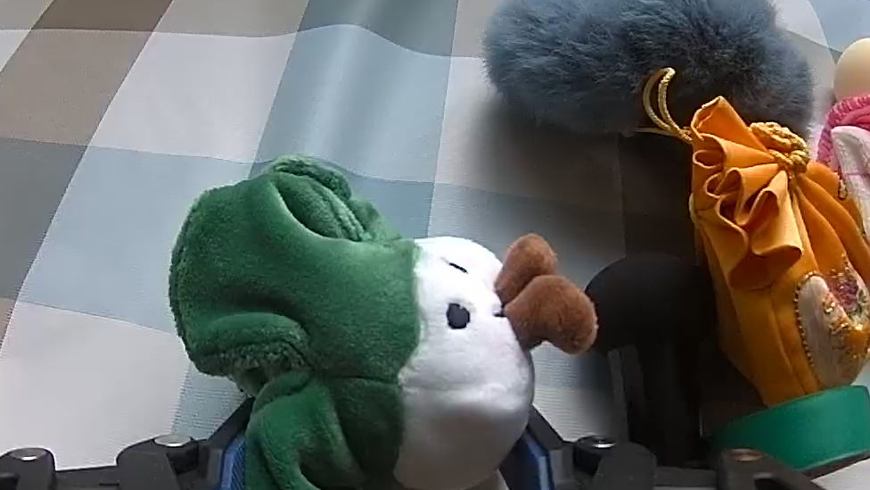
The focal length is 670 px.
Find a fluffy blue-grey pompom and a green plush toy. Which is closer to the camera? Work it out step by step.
Fluffy blue-grey pompom: pixel (570, 50), depth ≈ 17.4 cm
Green plush toy: pixel (377, 352), depth ≈ 11.6 cm
Depths: 11.6 < 17.4
Closer: green plush toy
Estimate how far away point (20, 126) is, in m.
0.223
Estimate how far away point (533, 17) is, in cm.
18.4
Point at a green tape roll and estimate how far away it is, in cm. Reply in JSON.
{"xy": [823, 432], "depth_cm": 12.4}
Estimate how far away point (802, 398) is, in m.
0.129
